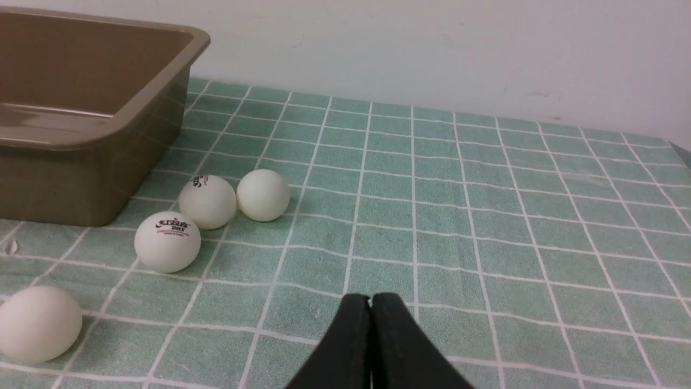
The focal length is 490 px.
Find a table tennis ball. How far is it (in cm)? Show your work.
Position in the image: (32, 324)
Edge pixels: (41, 285), (41, 362)
Apparent size = 362 - 285 = 77 px
True size ~ 4.1 cm
Distance from the camera = focal length * true size / apparent size = 490 * 4.1 / 77 = 26.1 cm
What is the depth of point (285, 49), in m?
0.57
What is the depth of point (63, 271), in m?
0.33
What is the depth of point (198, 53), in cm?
42.3
